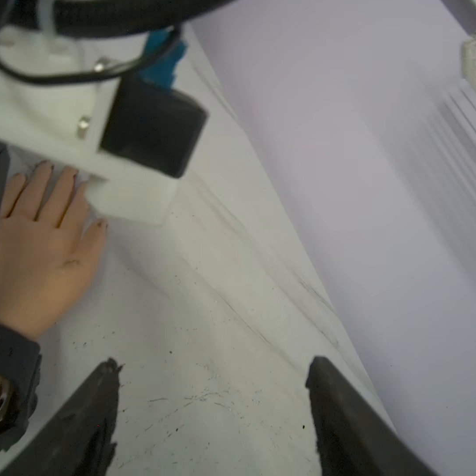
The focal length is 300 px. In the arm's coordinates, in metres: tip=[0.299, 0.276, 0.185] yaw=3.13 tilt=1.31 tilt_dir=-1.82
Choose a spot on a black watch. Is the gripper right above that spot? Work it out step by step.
Black watch: pixel (4, 353)
Where the gripper would land: (34, 436)
Offset right in the image: about -0.045 m
Offset up in the image: about 0.018 m
Image right, in the arm's axes = (cos(yaw), sin(yaw)) = (cos(3.13), sin(3.13)) = (-1.000, 0.012)
Image up, in the arm's axes = (-sin(yaw), cos(yaw)) = (-0.012, -1.000)
Move = offset right * image right + offset up * image up = -0.045 * (-1.000, 0.012) + 0.018 * (-0.012, -1.000) = (0.045, -0.019) m
Goal = tip + move = (0.299, 0.276) + (0.045, -0.019) = (0.344, 0.257) m
Length of the move = sqrt(0.045^2 + (-0.019)^2) = 0.049 m
Lined up (within 0.02 m)? 0.049 >= 0.02, so no
